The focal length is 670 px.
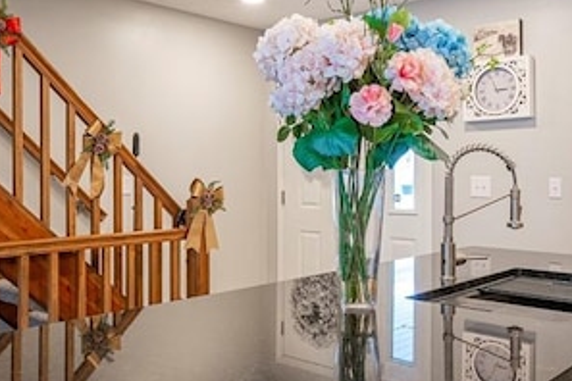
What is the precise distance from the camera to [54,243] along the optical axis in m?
2.84

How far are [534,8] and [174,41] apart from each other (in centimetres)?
231

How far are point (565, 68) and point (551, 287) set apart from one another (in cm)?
208

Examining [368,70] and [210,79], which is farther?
[210,79]

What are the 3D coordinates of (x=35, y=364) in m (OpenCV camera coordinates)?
(-0.43, 0.30, 1.16)

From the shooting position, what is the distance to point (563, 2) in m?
3.75

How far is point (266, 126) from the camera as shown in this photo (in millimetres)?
5267

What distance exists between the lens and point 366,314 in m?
1.50

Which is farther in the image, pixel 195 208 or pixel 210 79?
pixel 210 79

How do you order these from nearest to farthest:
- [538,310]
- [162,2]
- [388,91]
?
1. [388,91]
2. [538,310]
3. [162,2]

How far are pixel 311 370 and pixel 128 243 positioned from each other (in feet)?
7.32

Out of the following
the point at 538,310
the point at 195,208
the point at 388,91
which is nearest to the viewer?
the point at 388,91

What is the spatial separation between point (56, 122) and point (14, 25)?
46.9 inches

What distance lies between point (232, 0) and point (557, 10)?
77.5 inches

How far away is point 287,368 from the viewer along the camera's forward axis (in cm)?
114

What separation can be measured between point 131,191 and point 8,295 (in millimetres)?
1278

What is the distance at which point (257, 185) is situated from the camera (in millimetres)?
5208

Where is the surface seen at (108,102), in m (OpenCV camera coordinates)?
(-1.10, -0.54, 4.21)

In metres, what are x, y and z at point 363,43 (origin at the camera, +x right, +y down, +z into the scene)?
(0.14, -0.27, 1.23)

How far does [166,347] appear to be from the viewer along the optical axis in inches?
50.5

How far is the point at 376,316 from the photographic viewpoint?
1.50m

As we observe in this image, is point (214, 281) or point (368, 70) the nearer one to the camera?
point (368, 70)

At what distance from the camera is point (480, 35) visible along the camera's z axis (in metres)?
4.07
